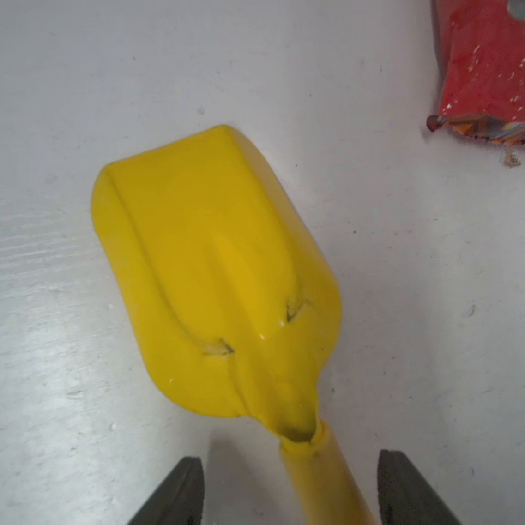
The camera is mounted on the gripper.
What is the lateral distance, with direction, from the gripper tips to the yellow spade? Left: 0.5 inches.
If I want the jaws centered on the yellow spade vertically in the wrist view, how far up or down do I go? Up: 2.1 inches.
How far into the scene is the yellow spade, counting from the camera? 3.4 inches.
